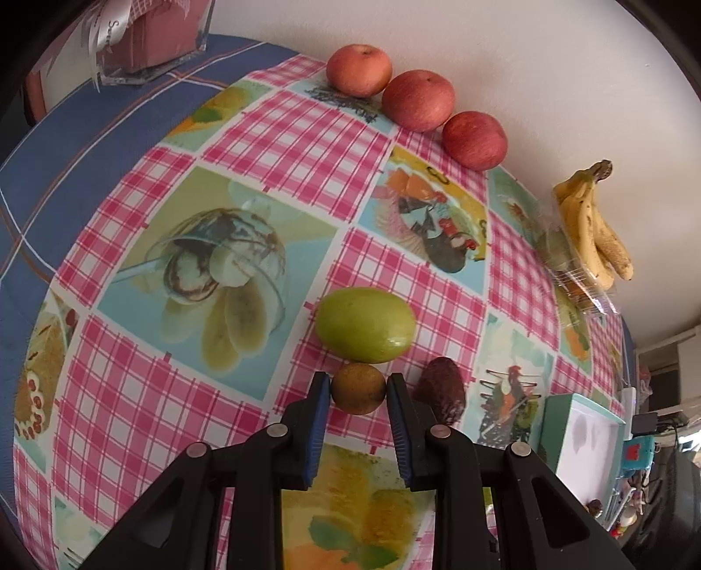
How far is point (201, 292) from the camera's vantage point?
5.13 inches

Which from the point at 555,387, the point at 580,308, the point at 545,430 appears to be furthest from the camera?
the point at 580,308

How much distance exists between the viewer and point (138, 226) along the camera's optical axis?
0.401 ft

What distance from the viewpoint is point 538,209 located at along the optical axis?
0.27m

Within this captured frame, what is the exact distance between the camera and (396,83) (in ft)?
0.68

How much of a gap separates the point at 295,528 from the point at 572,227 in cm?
35.9

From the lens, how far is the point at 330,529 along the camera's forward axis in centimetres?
11.7

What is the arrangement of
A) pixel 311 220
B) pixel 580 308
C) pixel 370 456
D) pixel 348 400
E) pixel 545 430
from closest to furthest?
1. pixel 348 400
2. pixel 370 456
3. pixel 311 220
4. pixel 545 430
5. pixel 580 308

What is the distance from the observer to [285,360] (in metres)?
0.14

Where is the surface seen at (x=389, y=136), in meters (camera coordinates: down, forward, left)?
(-0.171, 0.226, -0.034)

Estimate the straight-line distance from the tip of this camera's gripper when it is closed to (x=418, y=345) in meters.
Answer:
0.06

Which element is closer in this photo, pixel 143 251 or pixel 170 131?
pixel 143 251

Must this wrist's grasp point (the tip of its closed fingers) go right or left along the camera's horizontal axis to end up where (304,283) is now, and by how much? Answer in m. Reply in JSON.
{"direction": "left", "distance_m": 0.029}

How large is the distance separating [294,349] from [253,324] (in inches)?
1.04

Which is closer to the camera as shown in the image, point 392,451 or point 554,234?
point 392,451

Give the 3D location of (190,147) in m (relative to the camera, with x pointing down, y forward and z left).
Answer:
(-0.121, 0.147, 0.123)

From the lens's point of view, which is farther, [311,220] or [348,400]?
[311,220]

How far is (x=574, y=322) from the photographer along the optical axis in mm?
268

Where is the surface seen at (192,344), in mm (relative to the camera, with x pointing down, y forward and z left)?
(19, 122, 85)

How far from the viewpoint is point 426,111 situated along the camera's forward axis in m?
0.21

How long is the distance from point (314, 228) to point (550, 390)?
0.27 m

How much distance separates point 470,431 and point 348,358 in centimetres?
11.6

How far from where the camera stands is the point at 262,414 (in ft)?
0.41

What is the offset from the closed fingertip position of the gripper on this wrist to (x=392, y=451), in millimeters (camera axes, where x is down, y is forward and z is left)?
(51, 15, -23)

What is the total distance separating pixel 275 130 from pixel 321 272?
0.13 meters

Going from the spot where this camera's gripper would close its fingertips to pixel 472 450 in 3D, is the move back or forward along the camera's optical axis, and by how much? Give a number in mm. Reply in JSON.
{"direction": "back", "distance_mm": 63}

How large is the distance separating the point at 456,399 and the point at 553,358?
17.7 cm
